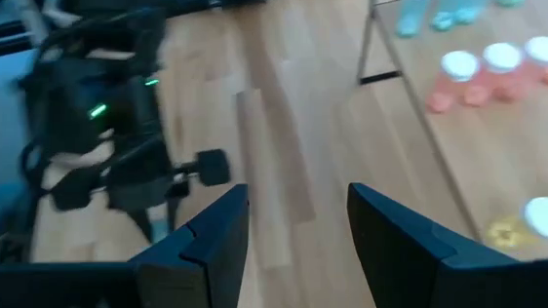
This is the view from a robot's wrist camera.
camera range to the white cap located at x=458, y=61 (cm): 25.6
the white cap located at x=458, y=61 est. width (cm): 2.8
